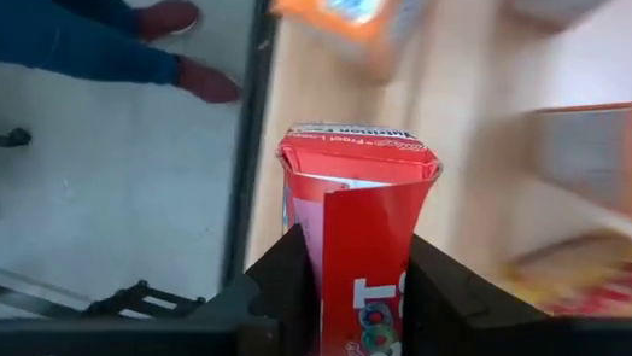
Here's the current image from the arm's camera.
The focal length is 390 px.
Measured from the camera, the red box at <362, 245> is 7.7 centimeters away.
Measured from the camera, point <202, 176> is 119.0 centimeters away.
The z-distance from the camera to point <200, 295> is 122.6 centimeters.
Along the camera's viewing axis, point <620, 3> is 23.2 centimeters out.
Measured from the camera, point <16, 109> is 135.7 centimeters away.
